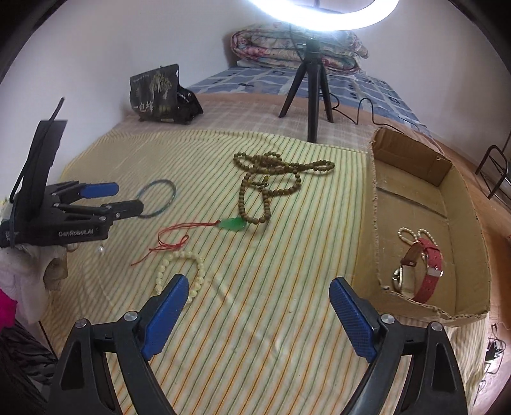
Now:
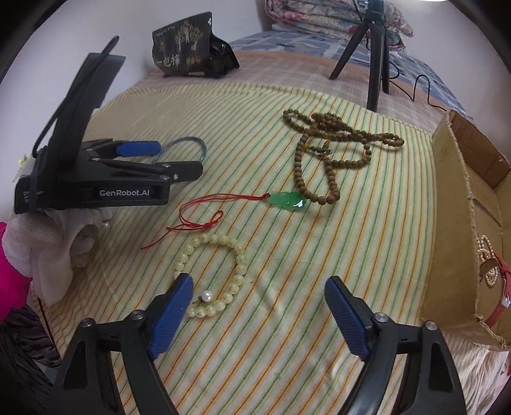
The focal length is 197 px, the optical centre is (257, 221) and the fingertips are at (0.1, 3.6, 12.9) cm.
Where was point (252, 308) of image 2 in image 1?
[210, 299]
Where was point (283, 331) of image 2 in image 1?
[233, 314]
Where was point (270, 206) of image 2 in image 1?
[221, 229]
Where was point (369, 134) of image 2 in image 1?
[301, 164]
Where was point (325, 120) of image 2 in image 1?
[265, 159]
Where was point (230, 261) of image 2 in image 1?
[194, 268]
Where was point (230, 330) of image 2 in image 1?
[196, 317]
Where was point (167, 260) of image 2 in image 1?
[151, 272]
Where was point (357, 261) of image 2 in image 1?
[286, 261]
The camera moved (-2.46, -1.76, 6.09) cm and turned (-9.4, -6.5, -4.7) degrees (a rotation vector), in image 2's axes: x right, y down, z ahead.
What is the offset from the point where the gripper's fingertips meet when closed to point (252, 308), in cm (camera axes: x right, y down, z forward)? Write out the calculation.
Same point in image 1: (210, 299)
Lens distortion: small
With the camera's turn undone = (210, 299) rotated by (9.4, 6.5, 4.7) degrees = (230, 260)
Parallax in y = 260 - 308 = -48 px
Pixels from centre = 260 - 221 = 39 px
Depth = (focal length * move down - pixels from centre * move ahead) / parallax = (197 * (-1.76) - 39 * 6.09) / (-48) = (-346.72 - 237.51) / (-48) = -584.23 / (-48) = 12.2 cm
Right of the camera ≈ -0.3 cm
Down from the camera ≈ 5.8 cm
From the fingertips = (right, down, depth) - fingertips = (-0.3, 5.8, 12.2) - (0.1, 3.6, 12.9) = (-0.4, 2.2, -0.7) cm
Between the fingers? no
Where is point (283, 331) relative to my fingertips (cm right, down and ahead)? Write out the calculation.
Same point in image 1: (233, 314)
Lens distortion: noticeable, but triangulation still works here
With the camera's turn undone = (233, 314) rotated by (9.4, 6.5, 4.7) degrees = (250, 275)
Parallax in y = 275 - 331 = -56 px
Pixels from centre = 275 - 221 = 54 px
Depth = (focal length * move down - pixels from centre * move ahead) / parallax = (197 * (-1.76) - 54 * 6.09) / (-56) = (-346.72 - 328.86) / (-56) = -675.58 / (-56) = 12.1 cm
Right of the camera ≈ 1.9 cm
Down from the camera ≈ 7.7 cm
From the fingertips = (right, down, depth) - fingertips = (1.9, 7.7, 12.1) - (0.1, 3.6, 12.9) = (1.8, 4.1, -0.8) cm
Between the fingers? no
